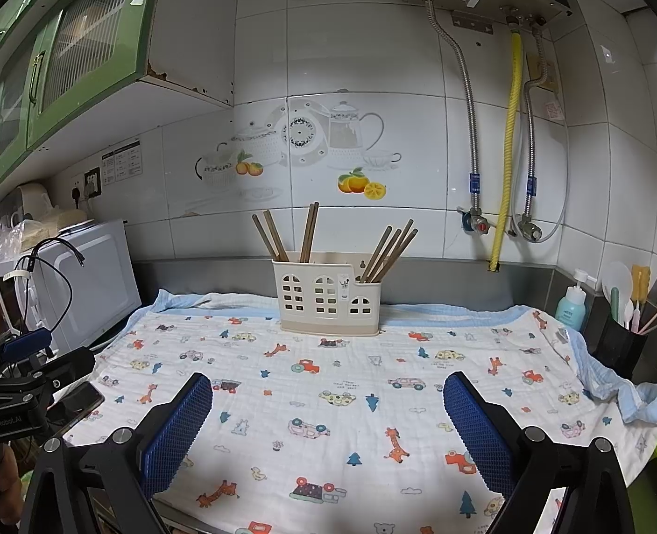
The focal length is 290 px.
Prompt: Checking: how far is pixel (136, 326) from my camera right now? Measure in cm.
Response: Pixel (136, 326) appears at a camera distance of 56 cm.

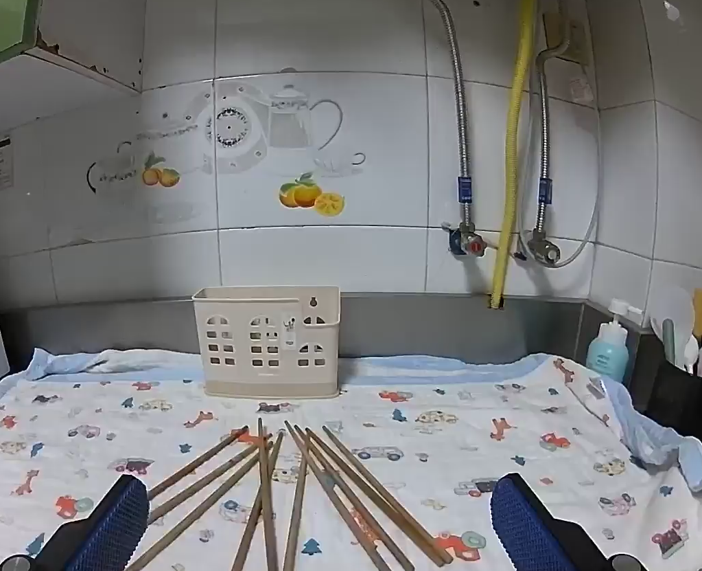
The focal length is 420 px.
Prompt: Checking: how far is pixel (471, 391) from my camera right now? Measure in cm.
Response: Pixel (471, 391) appears at a camera distance of 59 cm.

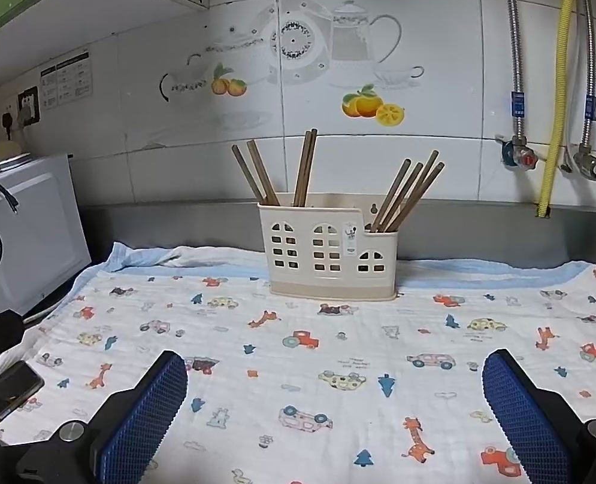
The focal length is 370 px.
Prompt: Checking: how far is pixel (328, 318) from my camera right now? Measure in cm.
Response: Pixel (328, 318) appears at a camera distance of 50 cm.

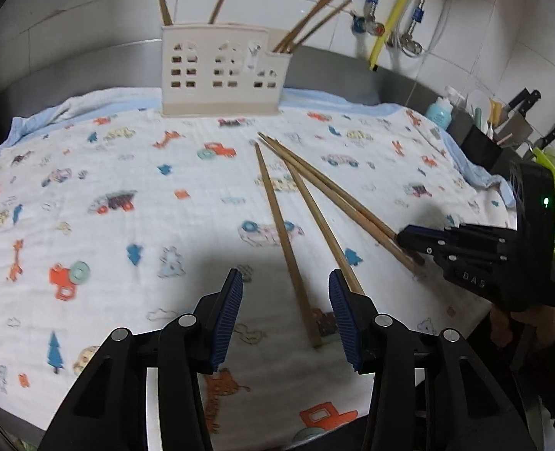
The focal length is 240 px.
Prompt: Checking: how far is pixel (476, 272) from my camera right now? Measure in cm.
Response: Pixel (476, 272) appears at a camera distance of 13 cm.

